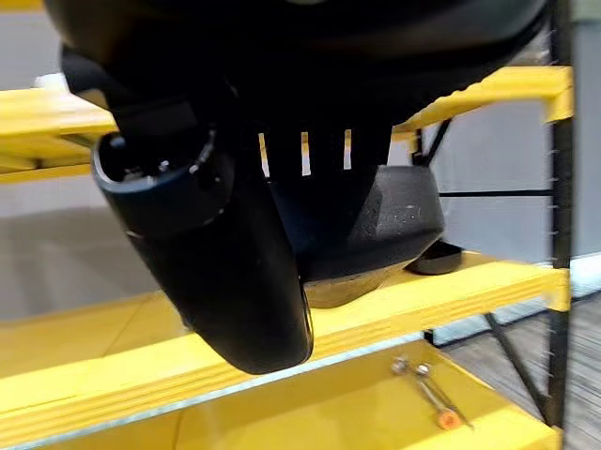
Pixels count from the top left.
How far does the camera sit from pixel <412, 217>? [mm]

94mm

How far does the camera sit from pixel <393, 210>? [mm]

92mm

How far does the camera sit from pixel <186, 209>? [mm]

62mm

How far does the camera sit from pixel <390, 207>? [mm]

92mm

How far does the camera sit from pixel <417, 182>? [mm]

100mm

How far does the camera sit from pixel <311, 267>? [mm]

87mm

